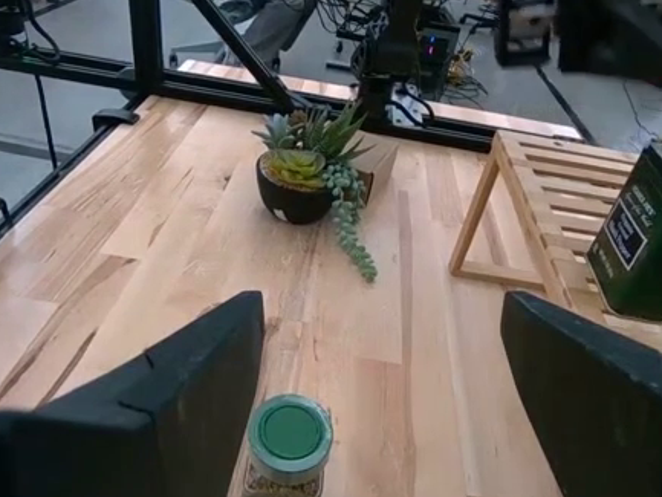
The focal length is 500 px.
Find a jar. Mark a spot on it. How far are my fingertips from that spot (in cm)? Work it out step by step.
Where the fingertips would meet: pixel (388, 317), depth ≈ 10.9 cm
Jar: pixel (291, 432), depth ≈ 25.5 cm
Forward = object depth − fingertip depth = 25.5 − 10.9 = 14.6 cm
Right of the fingertips ≈ -3.6 cm
Down from the fingertips ≈ 8.4 cm
Distance = √(forward² + right² + down²) = √(14.6² + (-3.6)² + 8.4²) = 17.2 cm
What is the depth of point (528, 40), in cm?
28.0
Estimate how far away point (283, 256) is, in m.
0.524
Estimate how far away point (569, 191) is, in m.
0.385
